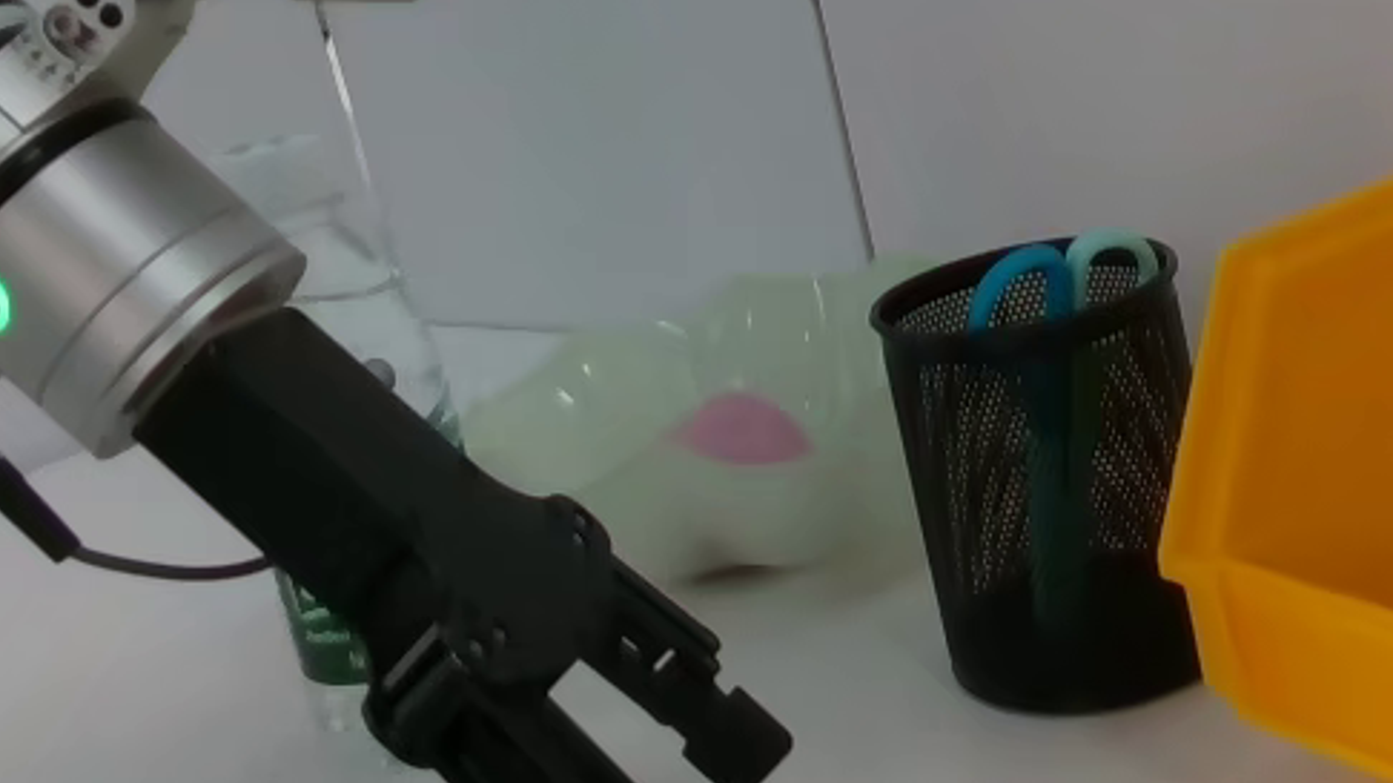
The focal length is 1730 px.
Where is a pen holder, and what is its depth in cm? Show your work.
Location: (1039, 423)
Opposite edges: (1021, 279), (1085, 711)
Span in pixels = sqrt((1085 - 1021)^2 + (711 - 279)^2) = 437 px
Real span ≈ 11.1 cm
Depth = focal length * real span / span in pixels = 1730 * 11.1 / 437 = 43.9 cm
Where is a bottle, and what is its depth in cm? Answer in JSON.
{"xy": [351, 293], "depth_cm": 48.4}
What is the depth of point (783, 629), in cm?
53.1
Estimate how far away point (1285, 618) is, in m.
0.355
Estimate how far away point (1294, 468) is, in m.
0.387
